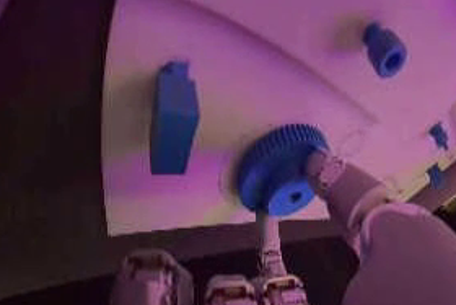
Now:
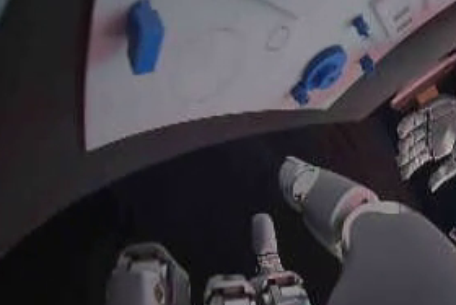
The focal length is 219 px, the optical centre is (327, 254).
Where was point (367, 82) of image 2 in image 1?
[429, 191]
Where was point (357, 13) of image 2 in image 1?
[437, 121]
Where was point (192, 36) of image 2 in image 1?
[243, 128]
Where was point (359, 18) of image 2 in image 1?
[438, 126]
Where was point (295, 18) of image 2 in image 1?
[373, 121]
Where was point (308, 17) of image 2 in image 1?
[388, 121]
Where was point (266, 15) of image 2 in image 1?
[340, 113]
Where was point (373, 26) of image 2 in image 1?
[451, 136]
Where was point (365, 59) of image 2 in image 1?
[434, 168]
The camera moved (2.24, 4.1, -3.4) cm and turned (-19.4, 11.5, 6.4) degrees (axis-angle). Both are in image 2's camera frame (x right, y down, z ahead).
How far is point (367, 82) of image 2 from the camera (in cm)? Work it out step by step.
Same point in image 1: (429, 191)
Lens distortion: too large to triangulate
Depth by eye ≈ 40.4 cm
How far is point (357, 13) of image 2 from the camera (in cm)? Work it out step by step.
Same point in image 1: (437, 121)
Lens distortion: too large to triangulate
Depth by eye ≈ 17.6 cm
